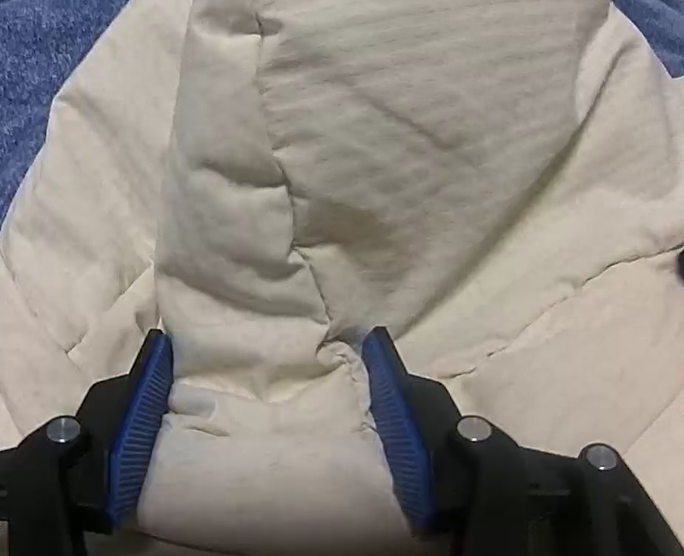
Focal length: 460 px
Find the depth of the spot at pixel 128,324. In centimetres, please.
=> 10.7
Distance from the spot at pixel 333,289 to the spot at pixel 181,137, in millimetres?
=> 49
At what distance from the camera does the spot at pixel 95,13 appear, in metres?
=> 0.223
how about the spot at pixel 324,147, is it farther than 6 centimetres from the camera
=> yes
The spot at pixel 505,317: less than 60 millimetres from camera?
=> no
